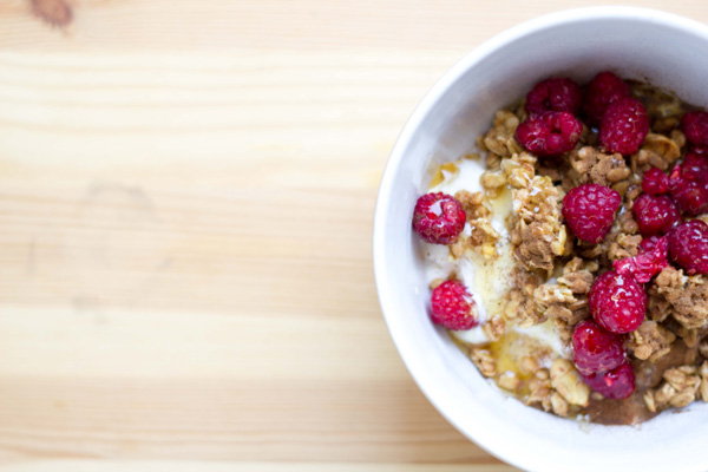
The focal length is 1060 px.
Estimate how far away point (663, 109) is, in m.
0.368
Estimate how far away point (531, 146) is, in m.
0.359
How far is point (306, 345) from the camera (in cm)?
40.4
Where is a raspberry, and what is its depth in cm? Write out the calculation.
Location: (549, 133)
Opposite edges: (517, 137), (582, 129)
Size in pixels = sqrt((582 - 517)^2 + (137 - 129)^2) = 65 px
Real size ≈ 2.2 cm
Depth = focal length * real size / size in pixels = 1060 * 2.2 / 65 = 35.9 cm
